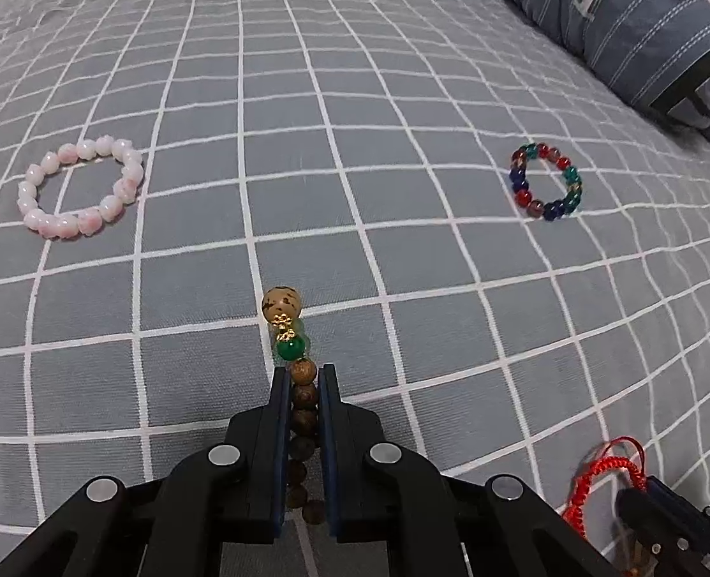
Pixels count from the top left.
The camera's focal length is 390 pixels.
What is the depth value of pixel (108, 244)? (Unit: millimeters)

Approximately 148 mm.

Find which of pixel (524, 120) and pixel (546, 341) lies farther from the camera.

Pixel (524, 120), I'd say.

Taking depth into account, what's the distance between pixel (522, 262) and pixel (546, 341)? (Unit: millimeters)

43 mm

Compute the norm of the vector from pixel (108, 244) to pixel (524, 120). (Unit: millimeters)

My estimate is 289 mm.

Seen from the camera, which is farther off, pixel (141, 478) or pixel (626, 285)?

Probably pixel (626, 285).

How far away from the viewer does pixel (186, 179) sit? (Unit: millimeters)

About 174 mm from the camera.

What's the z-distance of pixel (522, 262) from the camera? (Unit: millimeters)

Around 191 mm.

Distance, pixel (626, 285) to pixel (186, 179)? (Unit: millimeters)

257 mm

